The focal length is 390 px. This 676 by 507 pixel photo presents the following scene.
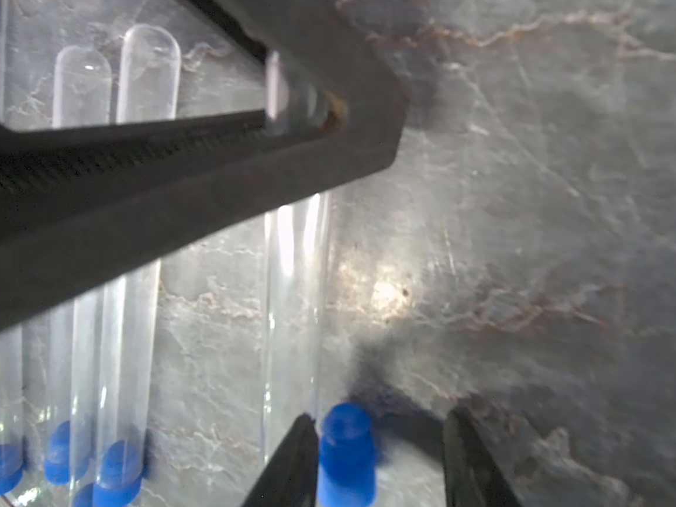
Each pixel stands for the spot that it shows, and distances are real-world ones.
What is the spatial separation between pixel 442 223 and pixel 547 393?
0.04 metres

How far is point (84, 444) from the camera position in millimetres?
179

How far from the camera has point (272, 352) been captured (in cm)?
12.1

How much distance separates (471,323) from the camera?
8.9cm

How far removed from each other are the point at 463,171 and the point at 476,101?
14 mm

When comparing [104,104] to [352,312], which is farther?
[104,104]

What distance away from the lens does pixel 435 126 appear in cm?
8.2

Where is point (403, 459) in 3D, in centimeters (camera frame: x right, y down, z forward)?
(1.8, 5.1, 10.8)

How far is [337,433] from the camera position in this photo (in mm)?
108

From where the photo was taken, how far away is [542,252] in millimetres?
78

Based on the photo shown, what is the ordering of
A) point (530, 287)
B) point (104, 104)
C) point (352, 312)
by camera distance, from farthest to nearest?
point (104, 104)
point (352, 312)
point (530, 287)

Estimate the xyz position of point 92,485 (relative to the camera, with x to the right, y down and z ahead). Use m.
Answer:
(-0.100, 0.088, 0.183)

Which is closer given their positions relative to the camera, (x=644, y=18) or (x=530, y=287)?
(x=644, y=18)

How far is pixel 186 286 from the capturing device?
13.4 centimetres

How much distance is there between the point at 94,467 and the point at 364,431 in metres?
0.14

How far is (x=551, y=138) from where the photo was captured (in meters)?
0.07

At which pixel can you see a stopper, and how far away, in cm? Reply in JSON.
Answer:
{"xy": [346, 458], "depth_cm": 10.4}

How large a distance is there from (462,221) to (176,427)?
12.8 cm
